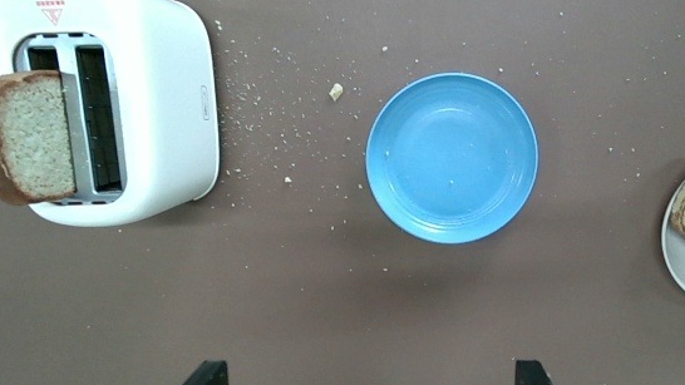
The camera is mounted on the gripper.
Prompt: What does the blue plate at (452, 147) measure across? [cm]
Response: Looks like 19.7 cm.

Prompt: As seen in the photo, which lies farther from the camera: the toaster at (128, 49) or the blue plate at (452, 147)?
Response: It would be the blue plate.

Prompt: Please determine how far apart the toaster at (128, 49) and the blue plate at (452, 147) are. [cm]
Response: About 34.2 cm.

